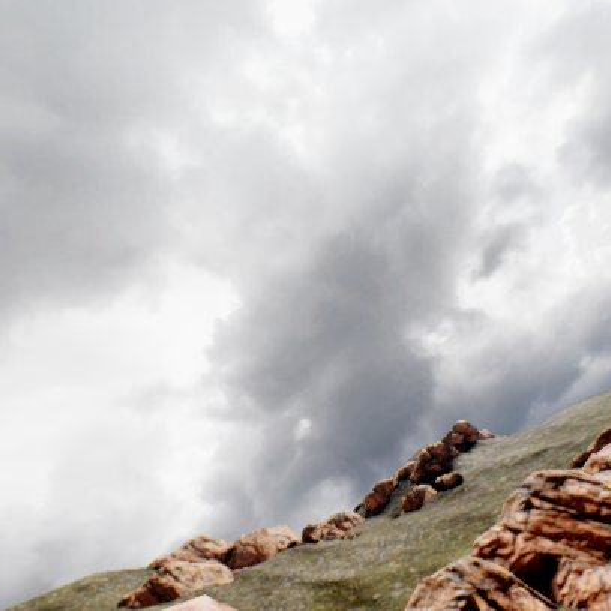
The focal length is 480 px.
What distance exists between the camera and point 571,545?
122ft

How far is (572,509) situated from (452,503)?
39.5m

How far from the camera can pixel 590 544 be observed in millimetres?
36924

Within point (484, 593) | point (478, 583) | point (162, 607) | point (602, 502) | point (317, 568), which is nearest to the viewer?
point (484, 593)

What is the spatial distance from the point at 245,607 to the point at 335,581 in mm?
13405

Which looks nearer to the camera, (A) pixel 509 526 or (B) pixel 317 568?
(A) pixel 509 526

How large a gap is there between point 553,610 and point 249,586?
5244 cm

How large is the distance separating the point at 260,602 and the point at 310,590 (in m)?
7.64

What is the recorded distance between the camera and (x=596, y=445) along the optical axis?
6392 centimetres

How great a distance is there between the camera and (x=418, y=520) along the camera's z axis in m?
77.5

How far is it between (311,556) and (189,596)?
1928cm

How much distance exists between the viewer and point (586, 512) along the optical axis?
129ft

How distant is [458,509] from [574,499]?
33988 mm

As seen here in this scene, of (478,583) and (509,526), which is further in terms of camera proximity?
(509,526)

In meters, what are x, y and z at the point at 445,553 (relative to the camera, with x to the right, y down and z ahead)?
(17.21, 29.94, 56.62)

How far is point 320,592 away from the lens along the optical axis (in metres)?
60.1

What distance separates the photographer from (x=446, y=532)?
64657 millimetres

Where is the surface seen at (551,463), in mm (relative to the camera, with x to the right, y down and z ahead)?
(38535, 24563, 70661)

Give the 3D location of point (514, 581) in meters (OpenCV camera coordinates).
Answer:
(15.22, 19.94, 33.25)

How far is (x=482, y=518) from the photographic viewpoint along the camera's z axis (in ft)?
204

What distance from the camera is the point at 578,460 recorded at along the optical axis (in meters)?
64.1

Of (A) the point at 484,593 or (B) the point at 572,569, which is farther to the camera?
(B) the point at 572,569

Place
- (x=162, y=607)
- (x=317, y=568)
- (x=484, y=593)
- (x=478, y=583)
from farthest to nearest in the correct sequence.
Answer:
(x=162, y=607) > (x=317, y=568) > (x=478, y=583) > (x=484, y=593)
